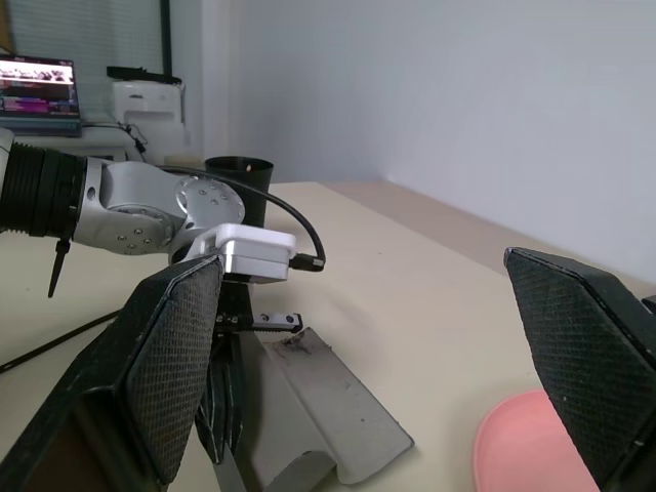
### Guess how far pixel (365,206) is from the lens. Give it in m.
0.779m

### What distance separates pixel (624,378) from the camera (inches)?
2.4in

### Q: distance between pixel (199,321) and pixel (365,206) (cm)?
70.9cm

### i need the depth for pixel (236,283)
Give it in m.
0.285m

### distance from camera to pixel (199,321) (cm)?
8.4cm

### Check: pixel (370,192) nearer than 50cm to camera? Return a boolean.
false

